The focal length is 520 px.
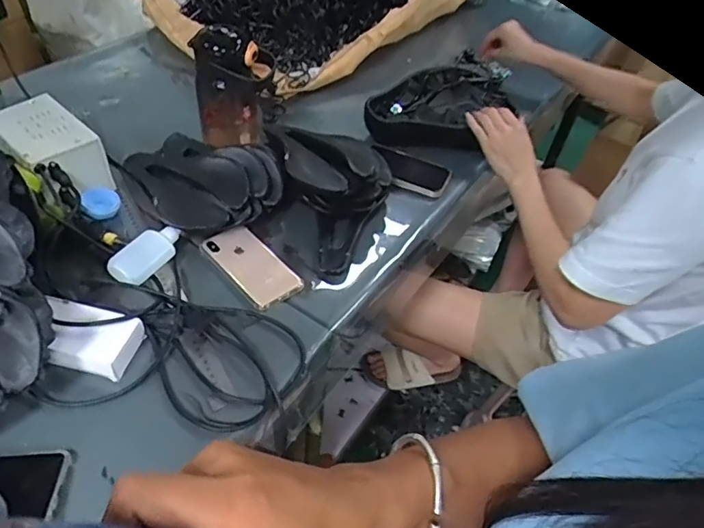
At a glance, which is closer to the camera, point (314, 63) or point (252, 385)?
point (252, 385)

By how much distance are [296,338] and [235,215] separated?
0.200 m

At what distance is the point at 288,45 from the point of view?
3.477ft

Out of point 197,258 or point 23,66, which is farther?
point 23,66

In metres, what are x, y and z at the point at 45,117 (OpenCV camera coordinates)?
(-0.425, -0.202, 0.716)

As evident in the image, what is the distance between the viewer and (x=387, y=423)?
1452mm

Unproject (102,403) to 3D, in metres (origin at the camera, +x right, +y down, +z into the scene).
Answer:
(-0.264, 0.148, 0.545)

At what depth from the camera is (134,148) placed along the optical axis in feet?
3.063

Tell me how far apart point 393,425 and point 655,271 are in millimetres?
975

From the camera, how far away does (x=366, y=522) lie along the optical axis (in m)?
0.219

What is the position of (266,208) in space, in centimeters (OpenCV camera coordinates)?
(-12.1, -7.9, 73.3)

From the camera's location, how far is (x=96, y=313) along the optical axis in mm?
578

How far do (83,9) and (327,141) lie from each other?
2.306 meters

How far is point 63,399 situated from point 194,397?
0.134 m

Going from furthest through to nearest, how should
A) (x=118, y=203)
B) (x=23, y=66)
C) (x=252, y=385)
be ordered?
(x=23, y=66) → (x=118, y=203) → (x=252, y=385)

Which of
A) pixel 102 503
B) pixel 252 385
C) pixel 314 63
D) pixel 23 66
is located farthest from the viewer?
pixel 23 66

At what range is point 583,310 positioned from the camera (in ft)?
2.341

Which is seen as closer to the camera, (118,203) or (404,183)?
(118,203)

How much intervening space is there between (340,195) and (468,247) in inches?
39.94

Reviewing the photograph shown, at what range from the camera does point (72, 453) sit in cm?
49.7

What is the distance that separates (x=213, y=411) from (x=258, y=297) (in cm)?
15.4

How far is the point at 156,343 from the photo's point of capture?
0.591 meters

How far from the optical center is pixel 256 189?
725 millimetres
